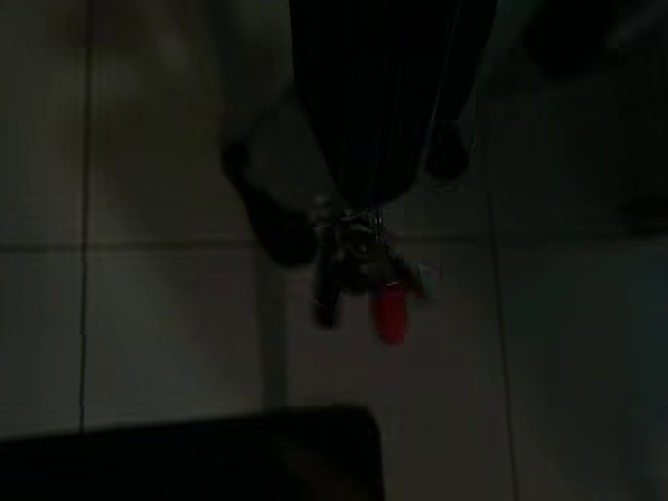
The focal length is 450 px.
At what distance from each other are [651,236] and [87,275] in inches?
36.78

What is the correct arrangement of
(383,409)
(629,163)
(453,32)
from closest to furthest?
(453,32), (383,409), (629,163)

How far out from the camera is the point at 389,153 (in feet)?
0.268

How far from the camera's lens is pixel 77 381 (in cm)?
50.9

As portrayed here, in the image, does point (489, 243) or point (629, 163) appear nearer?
point (489, 243)

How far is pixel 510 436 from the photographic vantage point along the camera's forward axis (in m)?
0.666

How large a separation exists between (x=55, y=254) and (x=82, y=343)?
111mm

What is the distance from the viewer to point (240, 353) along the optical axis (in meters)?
0.559

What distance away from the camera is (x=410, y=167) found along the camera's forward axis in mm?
91

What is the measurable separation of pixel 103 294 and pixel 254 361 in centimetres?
20.1

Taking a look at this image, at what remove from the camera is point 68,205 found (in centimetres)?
52.8

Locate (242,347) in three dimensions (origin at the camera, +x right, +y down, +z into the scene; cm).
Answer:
(-11.7, 12.4, 56.1)

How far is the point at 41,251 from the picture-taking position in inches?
20.36

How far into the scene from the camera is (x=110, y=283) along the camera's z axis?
0.531 meters

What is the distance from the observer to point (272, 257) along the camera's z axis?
0.571 meters

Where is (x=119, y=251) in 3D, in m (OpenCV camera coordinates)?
(-0.261, 0.001, 0.534)

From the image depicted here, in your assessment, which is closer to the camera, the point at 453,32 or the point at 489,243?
the point at 453,32

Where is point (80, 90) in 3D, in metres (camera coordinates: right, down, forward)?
(-0.315, -0.199, 0.543)

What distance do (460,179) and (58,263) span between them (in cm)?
55.8

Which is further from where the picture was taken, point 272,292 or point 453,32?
point 272,292

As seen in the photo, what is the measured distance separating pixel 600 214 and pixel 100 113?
821mm

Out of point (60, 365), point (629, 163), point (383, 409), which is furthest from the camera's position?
point (629, 163)

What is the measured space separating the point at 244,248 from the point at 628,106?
76.9cm
